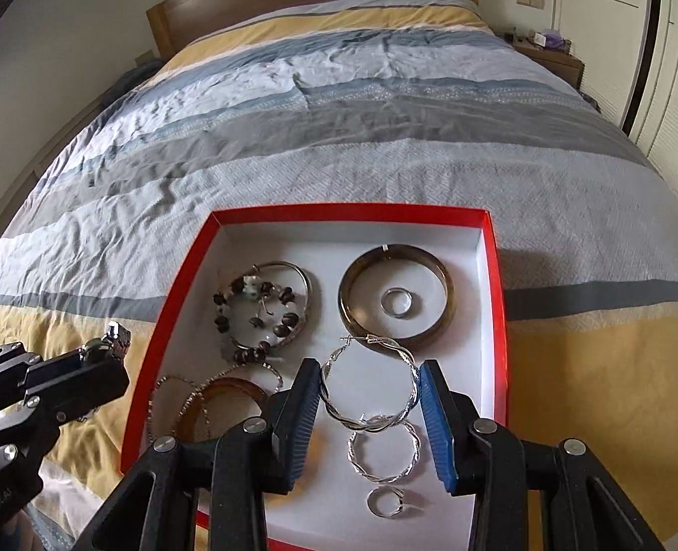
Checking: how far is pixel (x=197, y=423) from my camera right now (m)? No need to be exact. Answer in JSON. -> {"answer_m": 0.17}
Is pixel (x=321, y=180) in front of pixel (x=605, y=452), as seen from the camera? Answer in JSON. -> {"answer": false}
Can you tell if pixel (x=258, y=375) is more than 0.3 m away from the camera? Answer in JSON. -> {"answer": false}
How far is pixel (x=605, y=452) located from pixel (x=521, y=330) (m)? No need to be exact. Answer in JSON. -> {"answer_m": 0.10}
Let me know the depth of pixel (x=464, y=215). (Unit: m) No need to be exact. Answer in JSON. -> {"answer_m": 0.18}
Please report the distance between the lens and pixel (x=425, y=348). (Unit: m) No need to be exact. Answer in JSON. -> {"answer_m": 0.17}
